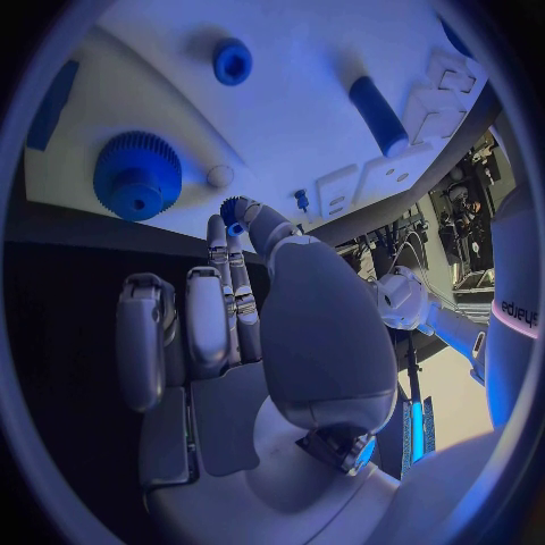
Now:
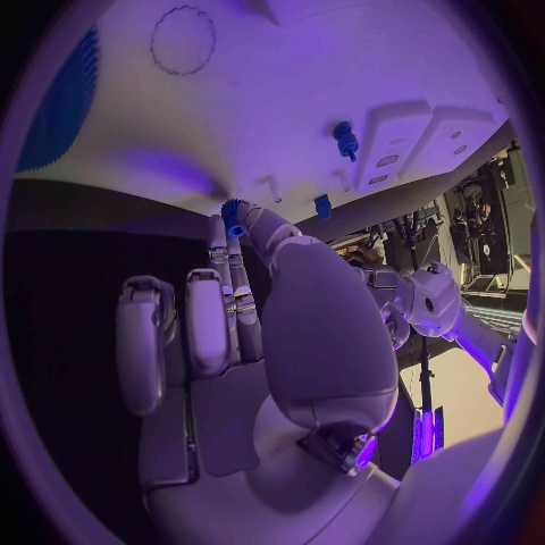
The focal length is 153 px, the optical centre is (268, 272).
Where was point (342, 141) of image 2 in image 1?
[299, 201]
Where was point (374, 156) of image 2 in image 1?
[325, 201]
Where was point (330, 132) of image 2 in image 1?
[293, 195]
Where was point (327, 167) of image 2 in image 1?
[295, 211]
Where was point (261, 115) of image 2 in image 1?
[253, 197]
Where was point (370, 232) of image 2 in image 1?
[358, 243]
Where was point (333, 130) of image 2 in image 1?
[294, 194]
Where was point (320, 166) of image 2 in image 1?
[291, 211]
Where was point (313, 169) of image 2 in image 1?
[286, 213]
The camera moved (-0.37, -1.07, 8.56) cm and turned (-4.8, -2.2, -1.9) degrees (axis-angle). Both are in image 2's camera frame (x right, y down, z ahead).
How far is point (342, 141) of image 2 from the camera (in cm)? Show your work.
Same point in image 1: (299, 201)
Lens distortion: too large to triangulate
Depth ≈ 8.0 cm
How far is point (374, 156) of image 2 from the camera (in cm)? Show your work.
Same point in image 1: (325, 201)
Lens distortion: too large to triangulate
Depth ≈ 10.1 cm
